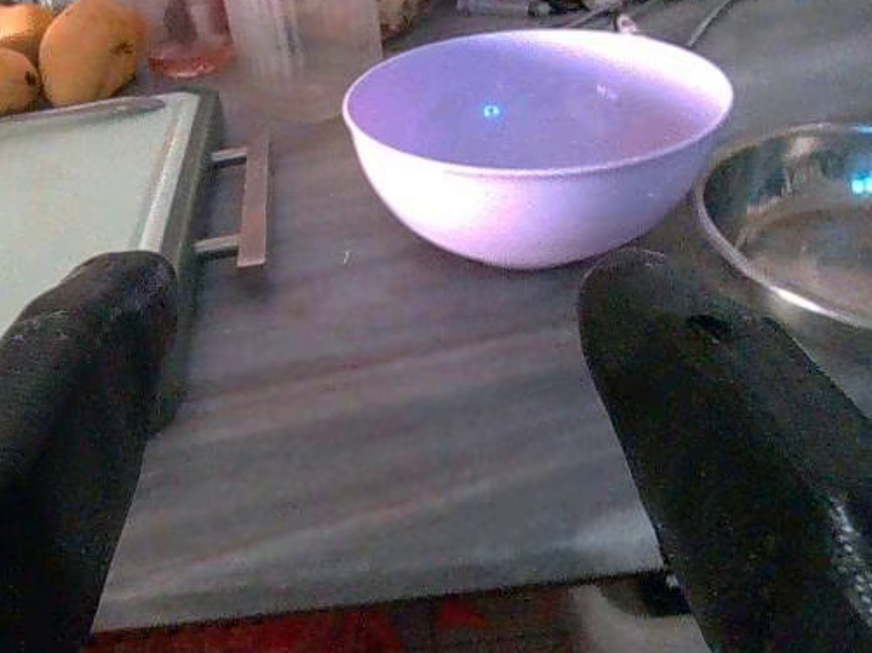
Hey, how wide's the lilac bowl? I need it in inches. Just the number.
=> 4.6
